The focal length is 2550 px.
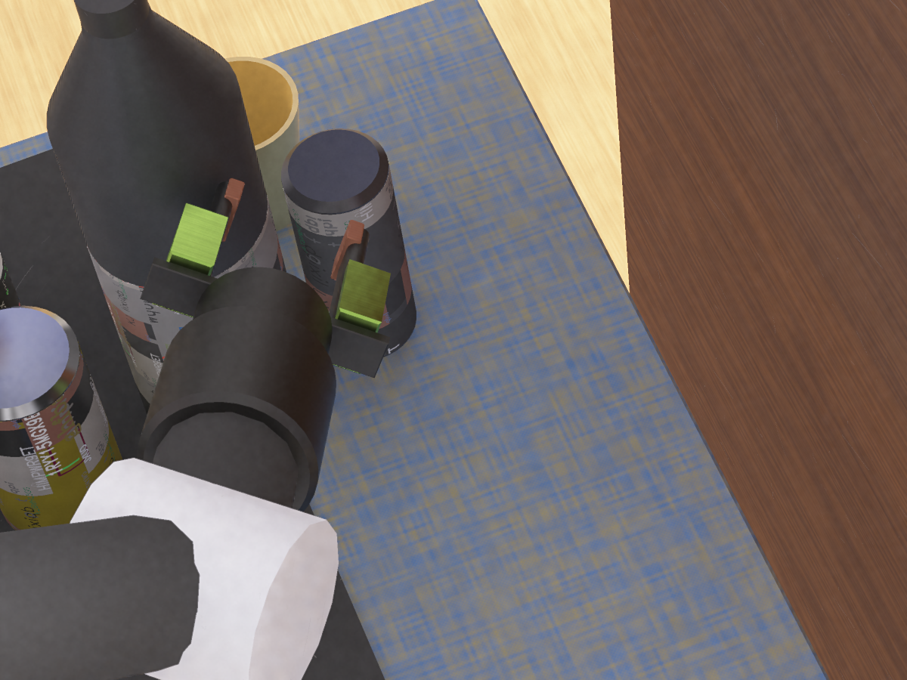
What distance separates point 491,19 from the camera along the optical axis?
2313 mm

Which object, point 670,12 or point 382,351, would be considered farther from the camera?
point 670,12

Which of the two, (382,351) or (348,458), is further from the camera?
(348,458)

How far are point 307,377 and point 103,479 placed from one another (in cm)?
11.4

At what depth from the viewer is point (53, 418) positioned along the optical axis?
1203 mm

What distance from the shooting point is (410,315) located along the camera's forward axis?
1329 mm

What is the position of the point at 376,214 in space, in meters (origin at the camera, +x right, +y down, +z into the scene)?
(-0.038, -0.061, 1.245)

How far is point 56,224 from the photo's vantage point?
1408 millimetres

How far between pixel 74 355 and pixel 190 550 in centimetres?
32.9

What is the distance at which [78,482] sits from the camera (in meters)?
1.25

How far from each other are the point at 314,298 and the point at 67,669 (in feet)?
0.83

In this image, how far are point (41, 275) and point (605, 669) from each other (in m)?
0.39

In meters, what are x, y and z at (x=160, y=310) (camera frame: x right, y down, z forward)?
(-0.137, -0.014, 1.195)

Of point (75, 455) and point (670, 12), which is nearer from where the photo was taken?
point (75, 455)

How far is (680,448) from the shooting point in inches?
50.75

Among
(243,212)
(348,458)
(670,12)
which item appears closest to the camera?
(243,212)

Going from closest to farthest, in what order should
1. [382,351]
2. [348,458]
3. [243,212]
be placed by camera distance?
[382,351]
[243,212]
[348,458]

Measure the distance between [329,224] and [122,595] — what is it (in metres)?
0.40

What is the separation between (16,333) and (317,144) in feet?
0.57

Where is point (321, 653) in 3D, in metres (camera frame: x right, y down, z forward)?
(-0.064, 0.152, 1.239)

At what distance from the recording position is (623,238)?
2.16 meters

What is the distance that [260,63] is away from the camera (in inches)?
53.35

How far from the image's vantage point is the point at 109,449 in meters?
1.26
